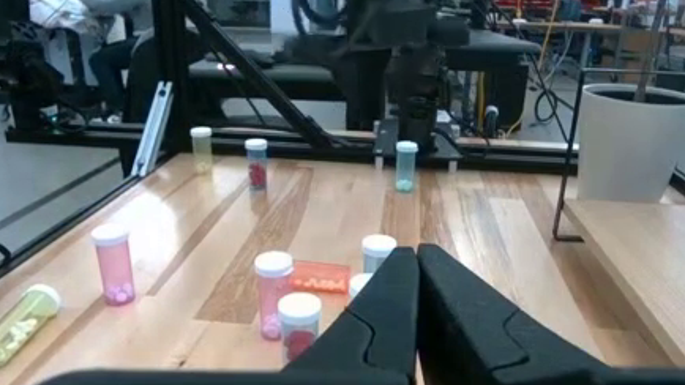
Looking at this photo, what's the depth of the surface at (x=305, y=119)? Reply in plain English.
Roughly 0.810 m from the viewpoint.
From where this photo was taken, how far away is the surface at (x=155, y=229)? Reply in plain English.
It's 0.581 m away.
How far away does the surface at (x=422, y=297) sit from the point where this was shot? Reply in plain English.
The depth is 0.087 m.
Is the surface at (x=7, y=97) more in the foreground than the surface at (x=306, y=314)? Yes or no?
no
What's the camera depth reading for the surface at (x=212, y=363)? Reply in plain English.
Estimated at 0.374 m.
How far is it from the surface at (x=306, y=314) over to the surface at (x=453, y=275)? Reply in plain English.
Roughly 0.241 m in a straight line.
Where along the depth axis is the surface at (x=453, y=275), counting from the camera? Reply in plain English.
0.088 m, roughly.
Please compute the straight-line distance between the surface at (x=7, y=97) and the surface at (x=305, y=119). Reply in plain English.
Roughly 0.503 m in a straight line.
